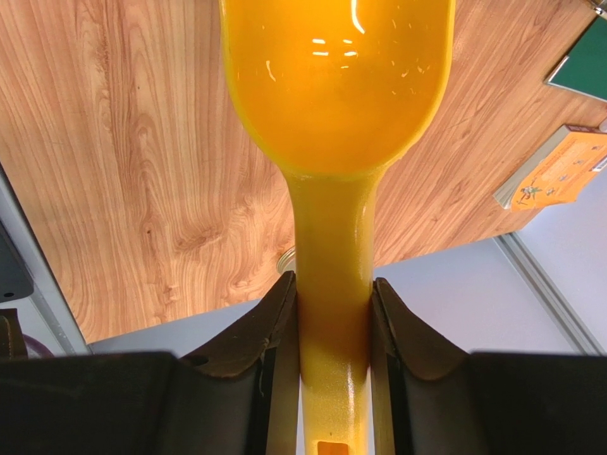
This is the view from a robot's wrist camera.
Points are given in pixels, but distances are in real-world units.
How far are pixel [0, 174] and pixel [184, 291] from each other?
Close to 22.4 centimeters.

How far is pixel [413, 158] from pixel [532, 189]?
That's roughly 25.1 centimeters.

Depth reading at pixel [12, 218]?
Pixel [12, 218] sits about 27.7 centimeters away.

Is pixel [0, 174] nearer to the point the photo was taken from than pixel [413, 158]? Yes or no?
Yes

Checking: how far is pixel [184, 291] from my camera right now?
Roughly 44.5 centimeters from the viewpoint.

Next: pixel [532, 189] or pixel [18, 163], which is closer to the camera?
Pixel [18, 163], I think.

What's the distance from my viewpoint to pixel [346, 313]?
The camera is 11.7 centimeters from pixel [346, 313].

